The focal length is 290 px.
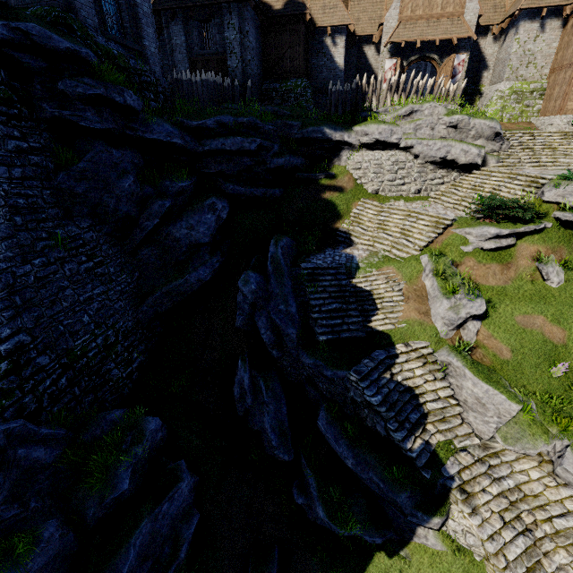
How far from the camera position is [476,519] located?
346 inches

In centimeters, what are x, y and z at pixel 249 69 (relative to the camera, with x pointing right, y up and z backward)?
(-252, 1475, -1947)

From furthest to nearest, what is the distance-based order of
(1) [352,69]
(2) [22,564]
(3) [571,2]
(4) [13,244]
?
(1) [352,69]
(3) [571,2]
(4) [13,244]
(2) [22,564]

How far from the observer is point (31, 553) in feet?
19.9

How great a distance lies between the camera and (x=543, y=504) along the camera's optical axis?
922 centimetres

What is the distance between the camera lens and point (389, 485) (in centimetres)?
950

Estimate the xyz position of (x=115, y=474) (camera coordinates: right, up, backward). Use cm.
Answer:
(-513, -564, -858)

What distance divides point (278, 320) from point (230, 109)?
11355 mm

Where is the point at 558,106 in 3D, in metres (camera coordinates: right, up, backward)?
(18.79, 12.48, -19.81)

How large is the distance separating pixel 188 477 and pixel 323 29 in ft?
98.9

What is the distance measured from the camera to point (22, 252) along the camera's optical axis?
919cm

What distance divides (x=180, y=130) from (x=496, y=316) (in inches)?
640

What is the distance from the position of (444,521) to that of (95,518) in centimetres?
1064

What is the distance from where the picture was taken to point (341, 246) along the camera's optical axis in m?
16.5

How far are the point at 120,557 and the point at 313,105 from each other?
28.1 meters

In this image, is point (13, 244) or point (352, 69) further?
point (352, 69)

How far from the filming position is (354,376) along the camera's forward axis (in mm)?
10625

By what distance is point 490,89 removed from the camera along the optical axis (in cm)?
2294

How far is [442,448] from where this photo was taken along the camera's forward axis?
33.1 feet

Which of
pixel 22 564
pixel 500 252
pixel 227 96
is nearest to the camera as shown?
pixel 22 564

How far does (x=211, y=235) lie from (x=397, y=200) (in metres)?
12.0

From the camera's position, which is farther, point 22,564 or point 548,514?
point 548,514

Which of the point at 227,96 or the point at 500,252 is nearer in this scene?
the point at 500,252
